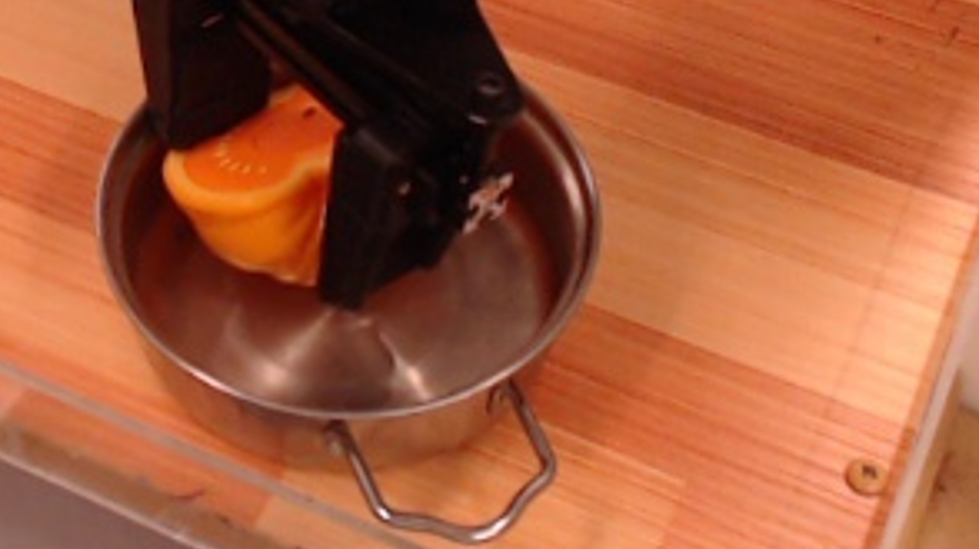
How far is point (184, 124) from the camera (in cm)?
42.3
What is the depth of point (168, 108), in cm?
41.6
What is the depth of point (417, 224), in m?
0.389
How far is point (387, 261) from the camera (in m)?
0.390
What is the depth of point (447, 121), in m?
0.355
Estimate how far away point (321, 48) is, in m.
0.377
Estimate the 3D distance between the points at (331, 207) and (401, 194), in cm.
1.8
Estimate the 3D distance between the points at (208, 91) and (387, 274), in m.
0.057
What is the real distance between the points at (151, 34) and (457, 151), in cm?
7.9
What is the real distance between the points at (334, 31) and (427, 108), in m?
0.021
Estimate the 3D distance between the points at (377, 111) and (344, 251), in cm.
2.9
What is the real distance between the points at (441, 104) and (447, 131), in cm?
1.4
